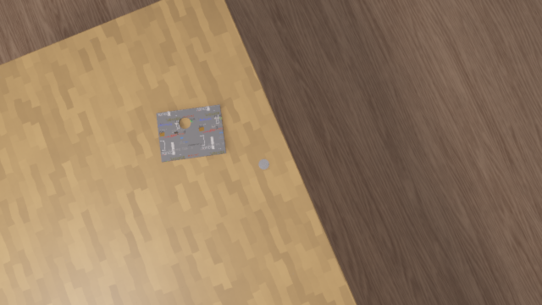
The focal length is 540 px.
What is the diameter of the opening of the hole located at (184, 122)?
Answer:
0.025 meters
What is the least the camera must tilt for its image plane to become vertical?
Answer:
82 deg
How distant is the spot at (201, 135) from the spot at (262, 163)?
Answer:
0.139 meters
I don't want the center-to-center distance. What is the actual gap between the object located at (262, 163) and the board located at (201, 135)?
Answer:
0.071 meters
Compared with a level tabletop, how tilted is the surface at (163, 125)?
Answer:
0 deg
